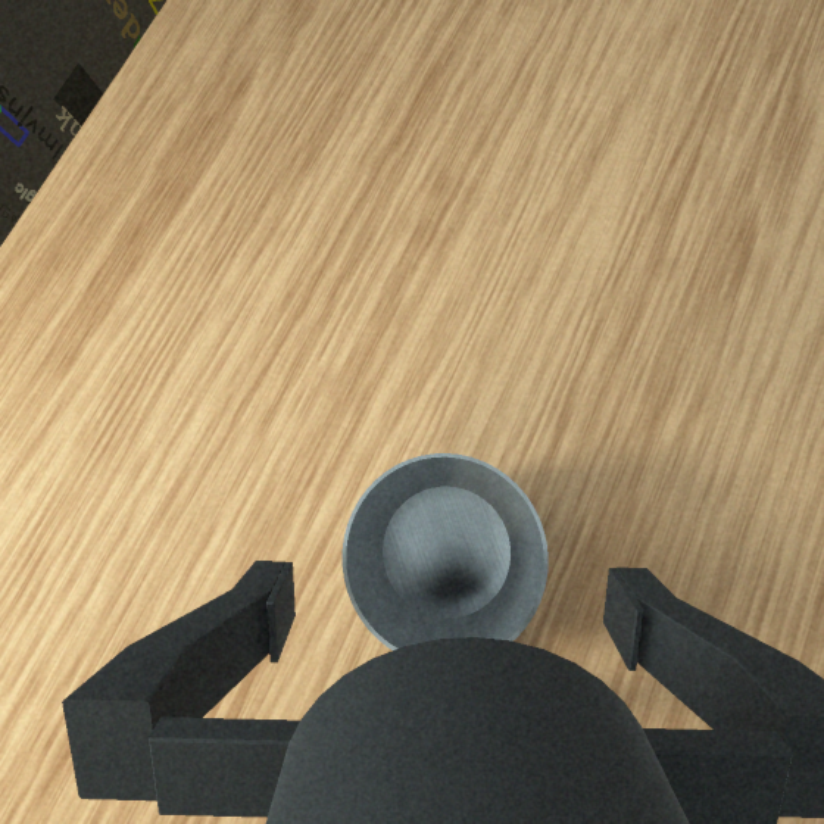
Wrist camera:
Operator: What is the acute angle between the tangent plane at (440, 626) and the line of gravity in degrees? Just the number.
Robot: 8
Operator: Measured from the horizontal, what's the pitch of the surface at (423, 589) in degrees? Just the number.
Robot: 0
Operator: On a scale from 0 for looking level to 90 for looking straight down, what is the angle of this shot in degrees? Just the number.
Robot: 76
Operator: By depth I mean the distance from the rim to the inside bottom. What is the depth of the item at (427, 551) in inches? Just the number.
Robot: 3.2
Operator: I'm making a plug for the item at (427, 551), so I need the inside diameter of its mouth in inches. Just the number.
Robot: 3.3
